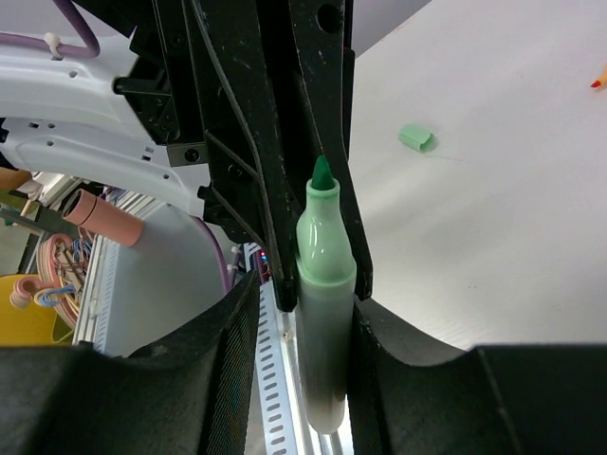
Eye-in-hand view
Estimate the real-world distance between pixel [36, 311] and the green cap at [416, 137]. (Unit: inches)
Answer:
about 58.1 inches
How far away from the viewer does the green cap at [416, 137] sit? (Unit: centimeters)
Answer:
about 42.7 centimeters
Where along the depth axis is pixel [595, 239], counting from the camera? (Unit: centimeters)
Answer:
about 29.3 centimeters
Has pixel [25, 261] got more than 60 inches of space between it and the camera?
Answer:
yes
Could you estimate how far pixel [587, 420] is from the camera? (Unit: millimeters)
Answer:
about 30 millimeters
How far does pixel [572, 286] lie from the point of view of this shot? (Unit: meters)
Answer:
about 0.289 meters
